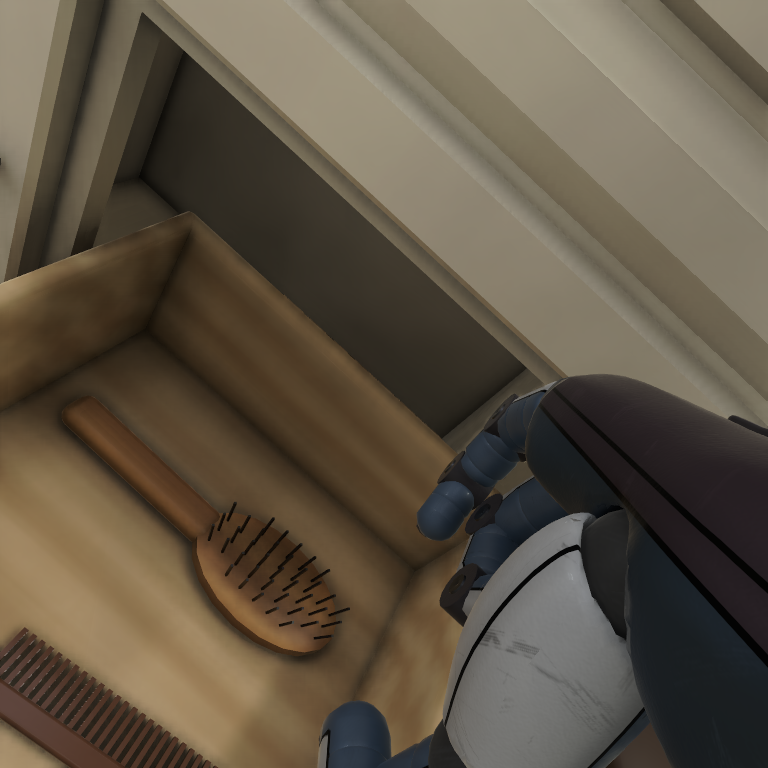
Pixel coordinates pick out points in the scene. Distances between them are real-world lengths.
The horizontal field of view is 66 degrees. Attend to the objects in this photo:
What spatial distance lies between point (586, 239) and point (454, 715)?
0.166 meters

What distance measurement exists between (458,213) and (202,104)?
0.801m

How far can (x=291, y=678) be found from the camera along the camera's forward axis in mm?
353

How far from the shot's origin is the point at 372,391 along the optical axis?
0.381m

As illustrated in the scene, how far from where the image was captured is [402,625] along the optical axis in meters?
0.390

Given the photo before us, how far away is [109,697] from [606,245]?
314mm

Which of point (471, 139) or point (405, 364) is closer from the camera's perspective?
point (471, 139)

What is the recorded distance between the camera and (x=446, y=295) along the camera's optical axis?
857 millimetres

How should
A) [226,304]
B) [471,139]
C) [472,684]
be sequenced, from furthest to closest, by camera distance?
[226,304], [471,139], [472,684]

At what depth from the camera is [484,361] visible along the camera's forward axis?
34.84 inches

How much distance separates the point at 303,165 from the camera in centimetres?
84.8

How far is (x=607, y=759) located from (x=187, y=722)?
301mm

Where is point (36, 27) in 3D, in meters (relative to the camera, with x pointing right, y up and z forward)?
(-0.144, 0.148, 0.243)

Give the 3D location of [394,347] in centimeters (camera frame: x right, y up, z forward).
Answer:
(1.7, 5.9, 94.0)

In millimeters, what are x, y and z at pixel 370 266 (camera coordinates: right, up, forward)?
(-20, 177, 885)

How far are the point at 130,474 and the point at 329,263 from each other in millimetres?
610

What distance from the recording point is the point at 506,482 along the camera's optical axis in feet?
1.840

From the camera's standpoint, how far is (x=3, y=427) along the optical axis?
13.53 inches

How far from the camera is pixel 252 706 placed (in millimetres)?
332

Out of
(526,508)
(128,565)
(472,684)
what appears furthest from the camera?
(128,565)

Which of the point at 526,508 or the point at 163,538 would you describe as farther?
the point at 163,538

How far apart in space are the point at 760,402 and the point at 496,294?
0.327ft
